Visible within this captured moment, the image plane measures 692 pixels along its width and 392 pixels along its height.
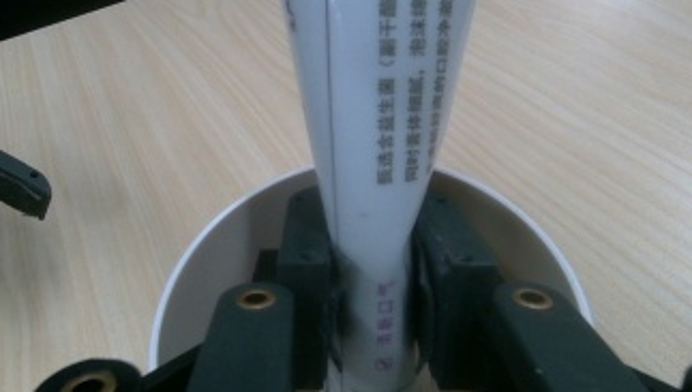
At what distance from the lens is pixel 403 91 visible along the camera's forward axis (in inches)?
2.47

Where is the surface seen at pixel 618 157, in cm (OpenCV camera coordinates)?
(13.5, -1.9, 23.7)

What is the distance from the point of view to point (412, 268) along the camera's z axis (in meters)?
0.081

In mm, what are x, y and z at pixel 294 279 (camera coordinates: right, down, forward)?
(-8, 13, 72)

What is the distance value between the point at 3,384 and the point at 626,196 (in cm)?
28.1

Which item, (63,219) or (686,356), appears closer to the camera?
(686,356)

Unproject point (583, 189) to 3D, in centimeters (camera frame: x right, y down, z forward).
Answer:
(11.2, -0.3, 22.5)

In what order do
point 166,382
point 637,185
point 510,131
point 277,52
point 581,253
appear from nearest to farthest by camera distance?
point 166,382 < point 581,253 < point 637,185 < point 510,131 < point 277,52

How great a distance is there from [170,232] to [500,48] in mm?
234

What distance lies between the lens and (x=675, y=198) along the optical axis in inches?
8.60

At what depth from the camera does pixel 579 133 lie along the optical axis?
0.251 m

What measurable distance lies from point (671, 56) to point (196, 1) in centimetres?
34.8

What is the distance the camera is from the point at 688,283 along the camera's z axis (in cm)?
19.0

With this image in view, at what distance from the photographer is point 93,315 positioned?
7.76 inches

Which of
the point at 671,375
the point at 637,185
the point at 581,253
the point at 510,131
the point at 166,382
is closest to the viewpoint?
the point at 166,382

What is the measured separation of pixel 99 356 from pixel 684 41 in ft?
1.213

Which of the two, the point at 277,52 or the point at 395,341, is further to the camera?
the point at 277,52

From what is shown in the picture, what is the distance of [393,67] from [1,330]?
22.0cm

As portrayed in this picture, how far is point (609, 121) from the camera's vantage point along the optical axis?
0.256m

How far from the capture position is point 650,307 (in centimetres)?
18.5

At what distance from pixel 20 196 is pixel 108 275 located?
51 mm

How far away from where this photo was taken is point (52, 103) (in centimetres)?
30.5

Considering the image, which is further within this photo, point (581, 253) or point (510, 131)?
point (510, 131)
